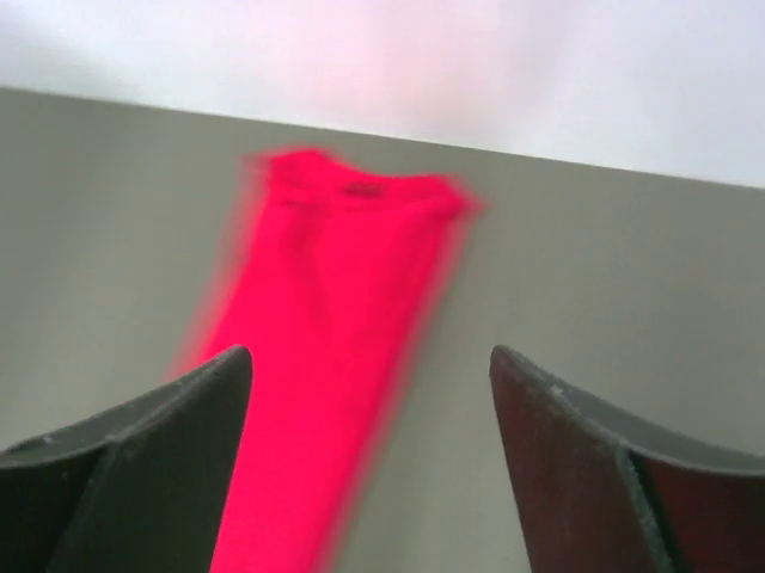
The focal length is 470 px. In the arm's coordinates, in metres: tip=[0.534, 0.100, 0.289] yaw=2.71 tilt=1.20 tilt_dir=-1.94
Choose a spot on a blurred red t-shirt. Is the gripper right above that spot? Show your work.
Blurred red t-shirt: pixel (335, 297)
Where the gripper would land: (423, 412)
Offset right in the image ≈ -0.079 m
Offset up in the image ≈ 0.105 m
Image right, in the arm's axes = (cos(yaw), sin(yaw)) = (cos(2.71), sin(2.71)) = (-0.908, 0.418)
Image up, in the arm's axes = (-sin(yaw), cos(yaw)) = (-0.418, -0.908)
Move = offset right * image right + offset up * image up = -0.079 * (-0.908, 0.418) + 0.105 * (-0.418, -0.908) = (0.028, -0.128) m
Goal = tip + move = (0.534, 0.100) + (0.028, -0.128) = (0.562, -0.028) m
Distance to move = sqrt(0.028^2 + (-0.128)^2) = 0.131 m
Lined up (within 0.02 m)? 0.131 >= 0.02, so no
